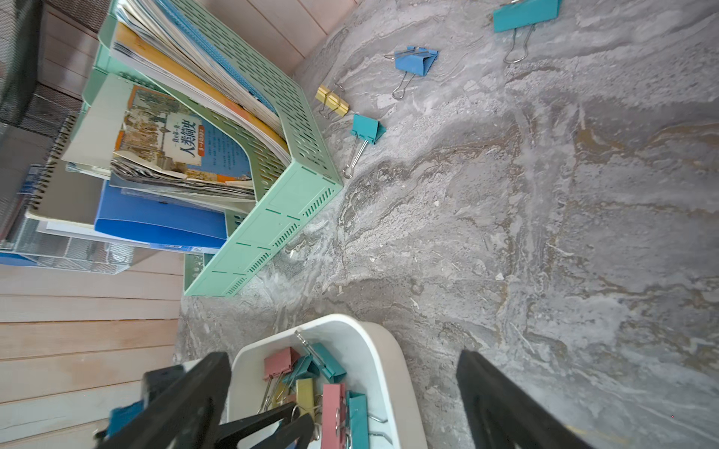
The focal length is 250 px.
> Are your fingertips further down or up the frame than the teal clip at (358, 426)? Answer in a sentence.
In the frame, the fingertips appear further up.
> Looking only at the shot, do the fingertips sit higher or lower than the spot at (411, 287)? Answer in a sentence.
The fingertips are lower in the shot.
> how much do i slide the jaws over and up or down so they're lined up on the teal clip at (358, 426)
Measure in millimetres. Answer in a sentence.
Aligning the claw with the teal clip at (358, 426) in the tool frame takes 12 millimetres right and 192 millimetres down.
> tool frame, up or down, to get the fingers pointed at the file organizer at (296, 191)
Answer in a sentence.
In the gripper's frame, pointing straight at the file organizer at (296, 191) requires the gripper to move down.
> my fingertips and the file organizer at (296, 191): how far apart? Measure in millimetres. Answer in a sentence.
Distance from the claw tips to the file organizer at (296, 191) is estimated at 263 millimetres.
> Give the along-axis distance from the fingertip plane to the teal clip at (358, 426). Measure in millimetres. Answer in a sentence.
Along the tool axis, the teal clip at (358, 426) sits beyond the tool tip by 75 millimetres.
